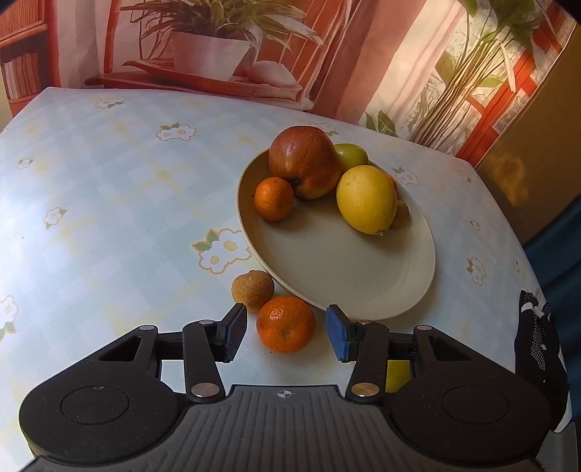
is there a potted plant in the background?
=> yes, there's a potted plant near the top of the picture.
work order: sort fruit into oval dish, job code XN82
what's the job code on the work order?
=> the job code is XN82.
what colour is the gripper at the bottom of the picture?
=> black
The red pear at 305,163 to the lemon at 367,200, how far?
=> Close to 2.4 inches.
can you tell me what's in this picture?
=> a black gripper is reaching toward an orange fruit on a flowered tablecloth, next to an oval dish with more fruit in it and potted plants behind.
